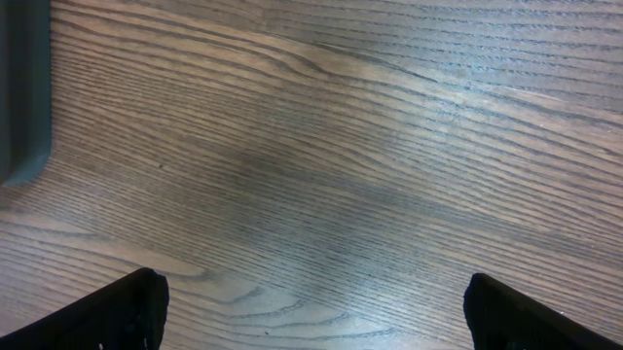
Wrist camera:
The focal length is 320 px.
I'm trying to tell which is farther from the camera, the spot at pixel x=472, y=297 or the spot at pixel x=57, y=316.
Looks like the spot at pixel x=472, y=297.

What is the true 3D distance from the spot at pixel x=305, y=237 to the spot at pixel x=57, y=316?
Straight line: 15.2 cm.

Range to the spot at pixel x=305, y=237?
The spot at pixel x=305, y=237 sits about 20.8 cm away.

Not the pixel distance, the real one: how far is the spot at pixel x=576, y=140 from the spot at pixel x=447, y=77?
Approximately 7.9 cm.

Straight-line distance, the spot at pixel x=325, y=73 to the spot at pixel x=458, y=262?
Best guess: 14.1 cm.

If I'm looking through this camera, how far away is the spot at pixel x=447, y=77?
Estimated at 17.6 cm.

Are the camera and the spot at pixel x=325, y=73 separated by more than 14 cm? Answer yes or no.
yes

